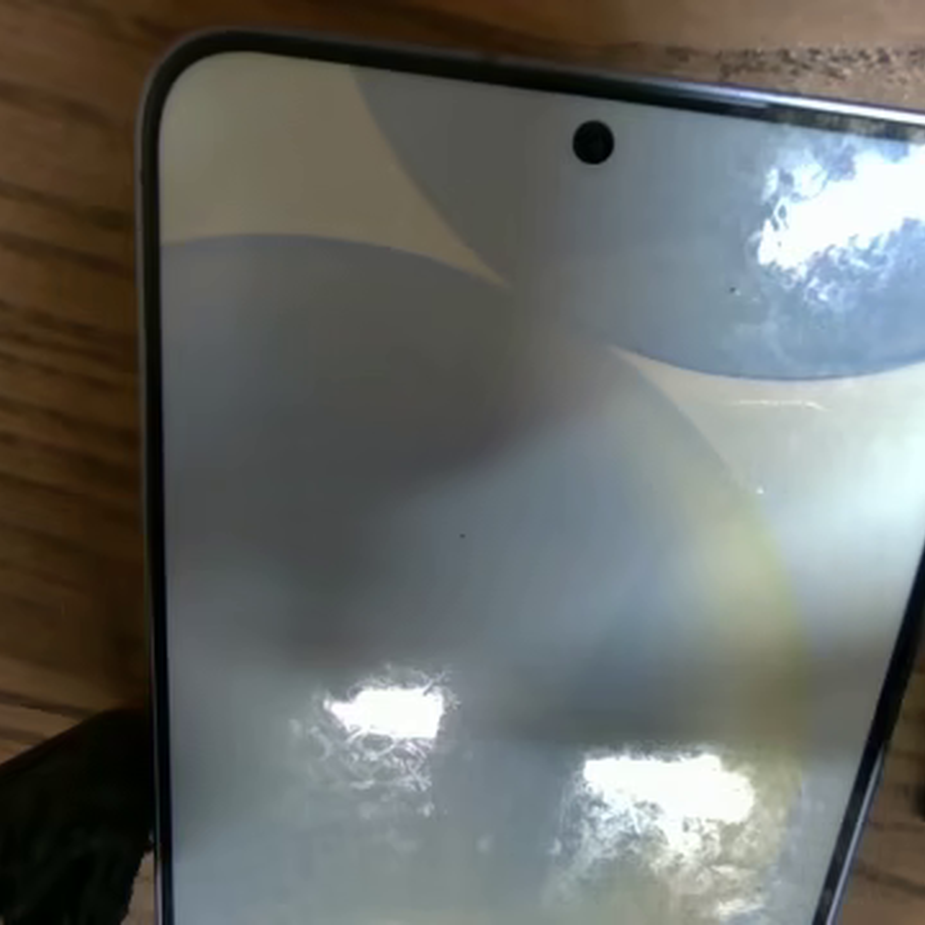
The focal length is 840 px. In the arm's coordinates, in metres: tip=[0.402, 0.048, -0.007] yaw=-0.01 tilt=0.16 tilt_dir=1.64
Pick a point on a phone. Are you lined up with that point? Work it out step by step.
Phone: at (581, 317)
Going straight down, the gripper lands at: (549, 759)
Gap right in the picture ≈ 0.002 m
Gap up in the picture ≈ 0.051 m
Picture right, in the arm's axes = (cos(yaw), sin(yaw)) = (cos(-0.01), sin(-0.01)) = (1.000, -0.010)
Picture up, in the arm's axes = (-sin(yaw), cos(yaw)) = (0.010, 1.000)
Move = gap right × picture right + gap up × picture up = 0.002 × (1.000, -0.010) + 0.051 × (0.010, 1.000) = (0.003, 0.051) m
Target = tip + move = (0.402, 0.048) + (0.003, 0.051) = (0.405, 0.099) m
Distance to move = √(0.003² + 0.051²) = 0.051 m
Lined up (within 0.02 m)? 0.051 ≥ 0.02, so no
